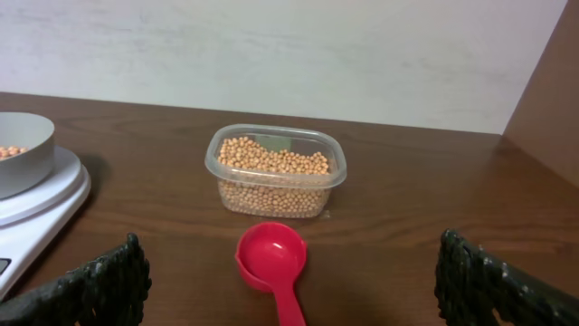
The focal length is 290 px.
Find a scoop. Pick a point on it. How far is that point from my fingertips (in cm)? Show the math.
Where the fingertips would meet: at (286, 269), depth: about 9.5 cm
Scoop: at (272, 248), depth: about 29.2 cm
Ahead = object depth - fingertip depth = 29.2 - 9.5 = 19.7 cm
Right of the fingertips: about -1.4 cm
Down from the fingertips: about 5.2 cm
Straight-line distance = sqrt(ahead^2 + right^2 + down^2) = sqrt(19.7^2 + (-1.4)^2 + 5.2^2) = 20.4 cm
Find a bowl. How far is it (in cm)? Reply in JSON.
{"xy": [27, 129], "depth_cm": 32.5}
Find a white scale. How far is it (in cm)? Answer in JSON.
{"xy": [37, 211], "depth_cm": 28.2}
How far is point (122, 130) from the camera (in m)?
0.50
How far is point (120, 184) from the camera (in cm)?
37.8
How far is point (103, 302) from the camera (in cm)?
7.6
